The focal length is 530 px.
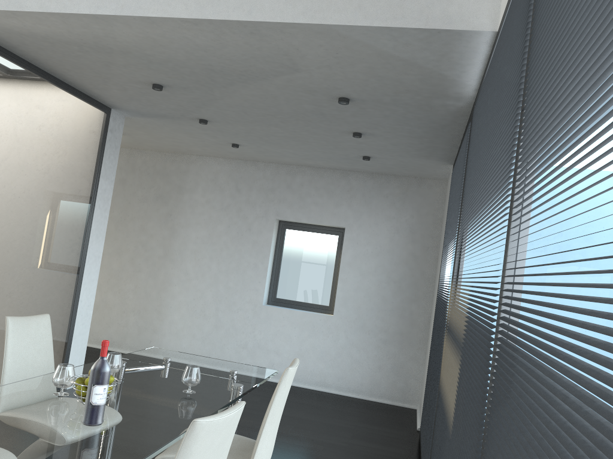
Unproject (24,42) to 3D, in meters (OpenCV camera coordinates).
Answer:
(-1.92, -1.27, 3.61)

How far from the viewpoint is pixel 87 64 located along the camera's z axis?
3882 mm

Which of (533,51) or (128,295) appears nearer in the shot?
(533,51)

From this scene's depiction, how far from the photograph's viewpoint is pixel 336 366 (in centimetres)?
639

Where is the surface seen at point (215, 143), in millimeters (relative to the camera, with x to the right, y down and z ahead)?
(-1039, -984, 6040)

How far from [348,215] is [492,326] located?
5004 mm

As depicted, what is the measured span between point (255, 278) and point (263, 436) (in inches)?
165

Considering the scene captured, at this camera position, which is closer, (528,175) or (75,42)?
(528,175)

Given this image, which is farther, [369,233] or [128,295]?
[128,295]

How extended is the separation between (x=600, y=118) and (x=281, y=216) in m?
5.96

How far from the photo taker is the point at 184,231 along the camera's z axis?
22.8 ft

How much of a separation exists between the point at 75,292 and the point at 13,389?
2.69 metres

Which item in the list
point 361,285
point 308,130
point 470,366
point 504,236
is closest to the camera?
point 504,236

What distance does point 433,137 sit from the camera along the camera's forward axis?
4.53 meters

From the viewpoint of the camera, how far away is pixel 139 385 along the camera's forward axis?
274 cm

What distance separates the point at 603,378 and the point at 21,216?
4370mm

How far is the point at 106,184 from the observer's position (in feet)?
17.0

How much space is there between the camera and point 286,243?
688cm

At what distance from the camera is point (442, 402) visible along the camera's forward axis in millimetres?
2910

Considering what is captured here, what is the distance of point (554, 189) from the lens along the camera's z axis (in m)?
1.02

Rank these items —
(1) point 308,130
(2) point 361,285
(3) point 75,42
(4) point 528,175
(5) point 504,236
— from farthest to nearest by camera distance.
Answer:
(2) point 361,285 → (1) point 308,130 → (3) point 75,42 → (5) point 504,236 → (4) point 528,175

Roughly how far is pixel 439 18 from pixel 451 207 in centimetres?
241

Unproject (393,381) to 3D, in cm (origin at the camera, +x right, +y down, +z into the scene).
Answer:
(102, 179, 624)
